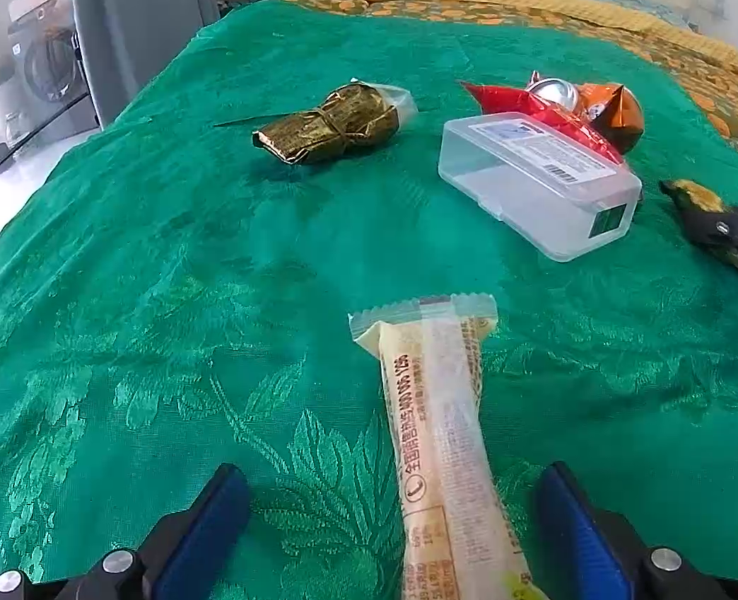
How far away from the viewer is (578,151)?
18.9cm

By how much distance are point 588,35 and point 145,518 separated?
94.2 cm

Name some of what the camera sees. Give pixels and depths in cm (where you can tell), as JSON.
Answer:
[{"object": "green patterned cloth", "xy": [149, 315], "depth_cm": 16.1}, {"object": "long cream plastic-wrapped snack bar", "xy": [453, 492]}]

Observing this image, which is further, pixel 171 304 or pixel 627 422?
pixel 171 304

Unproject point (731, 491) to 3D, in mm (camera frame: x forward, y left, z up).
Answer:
(94, -119, -58)

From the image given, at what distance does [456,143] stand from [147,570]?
0.21 m

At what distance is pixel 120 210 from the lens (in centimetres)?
22.6

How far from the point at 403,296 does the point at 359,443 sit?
61mm

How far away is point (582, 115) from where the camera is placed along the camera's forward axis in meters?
0.23

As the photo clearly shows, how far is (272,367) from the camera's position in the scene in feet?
0.46

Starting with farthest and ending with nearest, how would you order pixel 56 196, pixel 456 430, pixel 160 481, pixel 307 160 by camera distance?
1. pixel 56 196
2. pixel 307 160
3. pixel 160 481
4. pixel 456 430

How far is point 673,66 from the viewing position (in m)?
0.58

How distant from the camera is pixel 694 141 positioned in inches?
12.33

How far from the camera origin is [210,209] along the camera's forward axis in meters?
0.21

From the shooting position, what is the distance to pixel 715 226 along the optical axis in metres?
0.17

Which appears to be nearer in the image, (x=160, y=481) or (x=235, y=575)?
(x=235, y=575)

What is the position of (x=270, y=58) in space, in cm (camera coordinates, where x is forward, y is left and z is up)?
(44.4, 11.7, 28.6)

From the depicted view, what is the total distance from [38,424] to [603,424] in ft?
0.67
